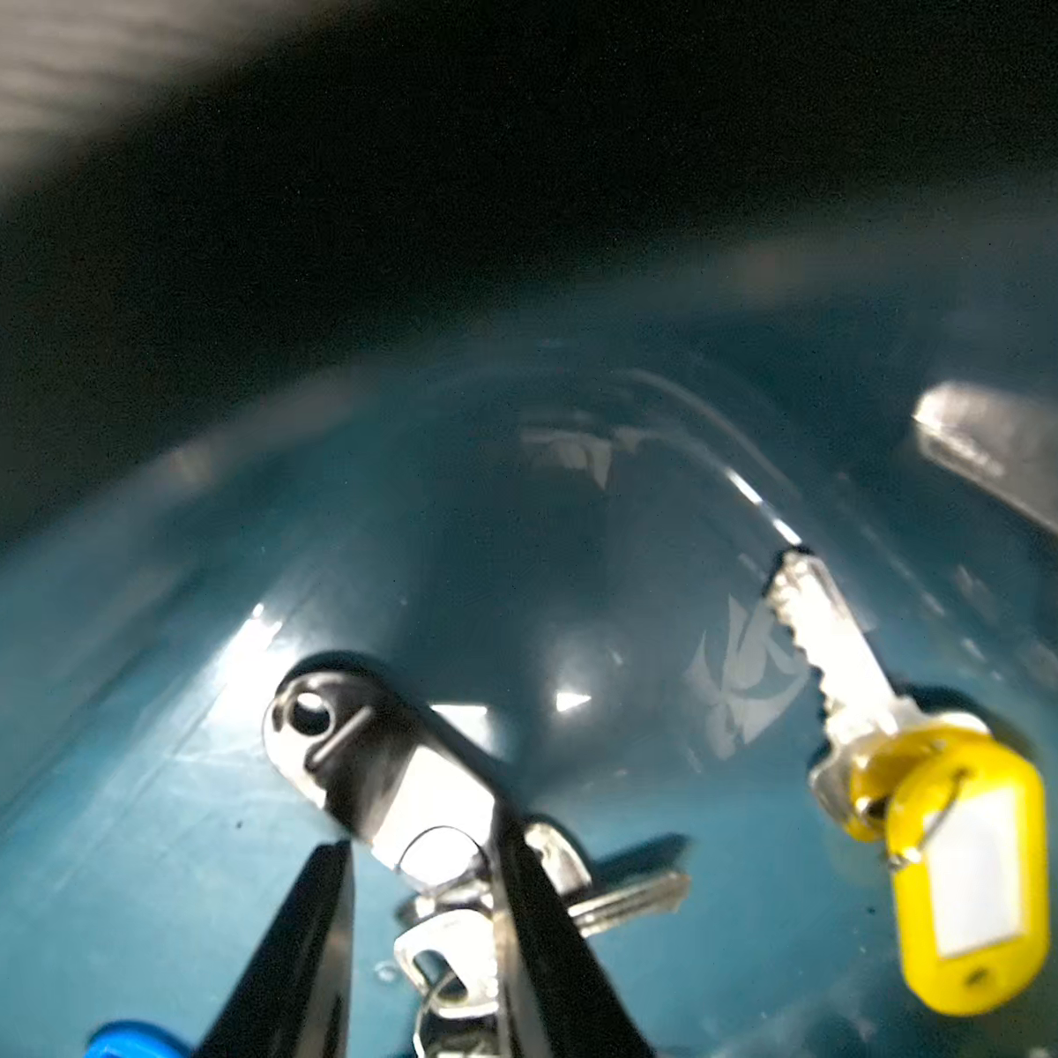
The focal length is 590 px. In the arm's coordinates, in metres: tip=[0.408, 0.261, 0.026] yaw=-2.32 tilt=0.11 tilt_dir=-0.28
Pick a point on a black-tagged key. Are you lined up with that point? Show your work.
Black-tagged key: pixel (351, 741)
Going straight down, the gripper lands at: (447, 838)
Offset right in the image ~ -0.016 m
Offset up in the image ~ 0.017 m
Image right, in the arm's axes = (cos(yaw), sin(yaw)) = (cos(-2.32), sin(-2.32)) = (-0.681, -0.732)
Image up, in the arm's axes = (-sin(yaw), cos(yaw)) = (0.732, -0.681)
Move = offset right * image right + offset up * image up = -0.016 * (-0.681, -0.732) + 0.017 * (0.732, -0.681) = (0.023, 0.000) m
Target = tip + move = (0.408, 0.261) + (0.023, 0.000) = (0.431, 0.261) m
Length of the move = sqrt(0.023**2 + 0.000**2) = 0.023 m
Lined up (within 0.02 m)? 0.023 >= 0.02, so no
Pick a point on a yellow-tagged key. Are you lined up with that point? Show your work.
Yellow-tagged key: pixel (955, 871)
Going straight down, the gripper lands at: (447, 838)
Offset right in the image ~ 0.080 m
Offset up in the image ~ 0.003 m
Image right, in the arm's axes = (cos(yaw), sin(yaw)) = (cos(-2.32), sin(-2.32)) = (-0.681, -0.732)
Image up, in the arm's axes = (-sin(yaw), cos(yaw)) = (0.732, -0.681)
Move = offset right * image right + offset up * image up = 0.080 * (-0.681, -0.732) + 0.003 * (0.732, -0.681) = (-0.052, -0.061) m
Target = tip + move = (0.408, 0.261) + (-0.052, -0.061) = (0.356, 0.200) m
Length of the move = sqrt((-0.052)**2 + (-0.061)**2) = 0.080 m
Lined up (within 0.02 m)? 0.080 >= 0.02, so no
